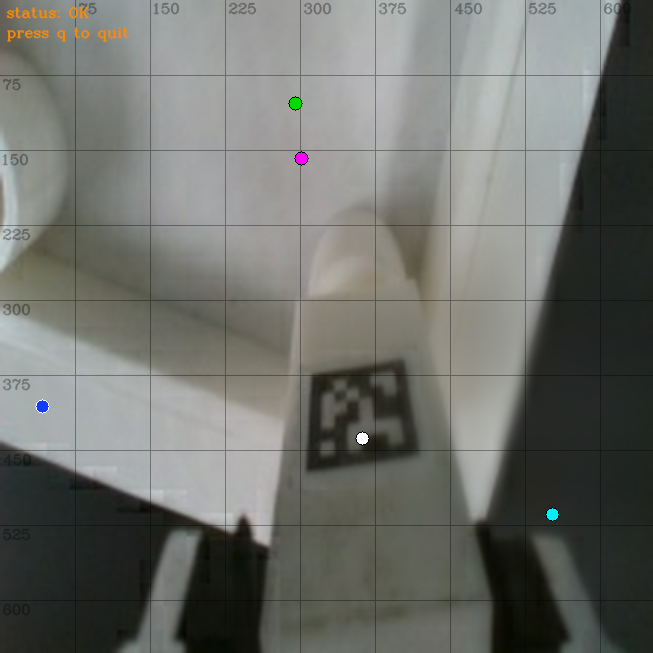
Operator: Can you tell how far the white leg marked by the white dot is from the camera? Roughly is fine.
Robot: Approximately 8 centimetres
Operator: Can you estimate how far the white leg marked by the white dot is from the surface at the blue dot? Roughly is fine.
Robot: Approximately 12 centimetres
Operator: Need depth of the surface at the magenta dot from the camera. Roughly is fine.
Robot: Approximately 15 centimetres
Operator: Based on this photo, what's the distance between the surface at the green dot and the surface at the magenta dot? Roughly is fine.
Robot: Approximately 1 centimetre
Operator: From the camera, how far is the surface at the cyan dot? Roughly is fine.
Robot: Approximately 18 centimetres
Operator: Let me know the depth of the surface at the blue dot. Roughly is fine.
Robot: Approximately 14 centimetres
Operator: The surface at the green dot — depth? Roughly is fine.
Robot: Approximately 15 centimetres
